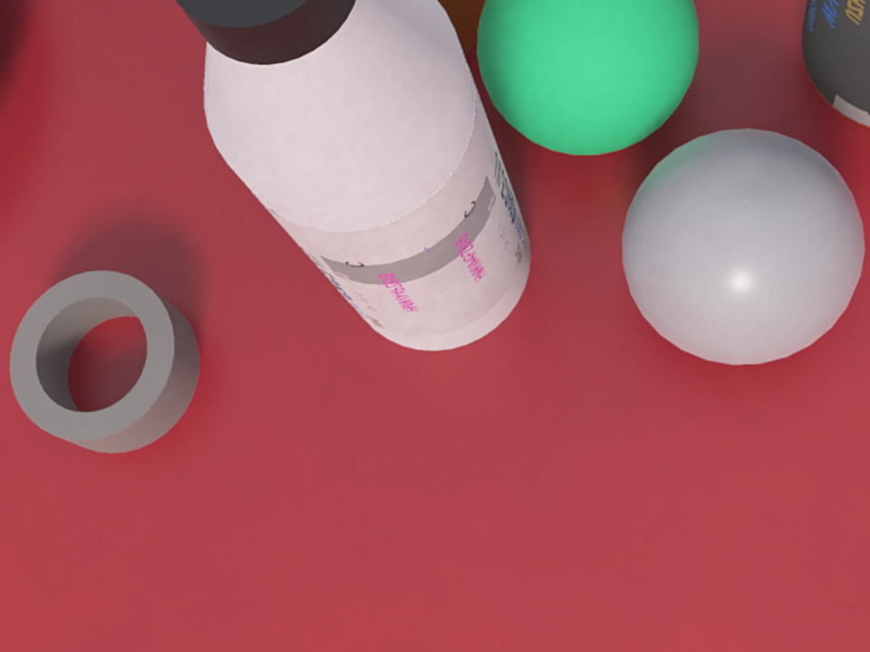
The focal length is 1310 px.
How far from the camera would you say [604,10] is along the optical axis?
1.020ft

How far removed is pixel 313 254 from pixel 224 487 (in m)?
0.092

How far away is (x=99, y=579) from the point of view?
355 millimetres

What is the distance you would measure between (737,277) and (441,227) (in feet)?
0.222

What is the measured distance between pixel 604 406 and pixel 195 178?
0.136m

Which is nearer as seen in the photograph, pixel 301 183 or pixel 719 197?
pixel 301 183

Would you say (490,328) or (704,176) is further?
(490,328)

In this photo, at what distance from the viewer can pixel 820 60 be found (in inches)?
13.19

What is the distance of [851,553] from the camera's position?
1.054 feet

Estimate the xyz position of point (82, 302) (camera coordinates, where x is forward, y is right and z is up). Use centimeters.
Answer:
(35.9, -9.6, 0.7)

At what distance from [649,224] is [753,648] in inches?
4.21

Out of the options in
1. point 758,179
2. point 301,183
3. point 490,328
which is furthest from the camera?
point 490,328

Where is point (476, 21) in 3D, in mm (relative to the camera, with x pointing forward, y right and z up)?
(370, 12, 86)

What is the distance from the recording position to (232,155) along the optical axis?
0.821 ft

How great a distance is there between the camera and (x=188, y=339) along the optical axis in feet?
1.184

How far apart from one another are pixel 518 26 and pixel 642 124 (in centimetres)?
3.9

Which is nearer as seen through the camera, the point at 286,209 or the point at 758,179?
the point at 286,209

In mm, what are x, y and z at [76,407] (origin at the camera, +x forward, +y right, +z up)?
(369, -101, -23)

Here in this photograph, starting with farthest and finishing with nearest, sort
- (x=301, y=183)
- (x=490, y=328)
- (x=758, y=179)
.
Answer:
(x=490, y=328)
(x=758, y=179)
(x=301, y=183)

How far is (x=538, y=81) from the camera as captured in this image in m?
0.319

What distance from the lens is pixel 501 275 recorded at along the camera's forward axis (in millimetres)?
328

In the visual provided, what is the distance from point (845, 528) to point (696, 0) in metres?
0.150

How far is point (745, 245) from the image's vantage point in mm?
290
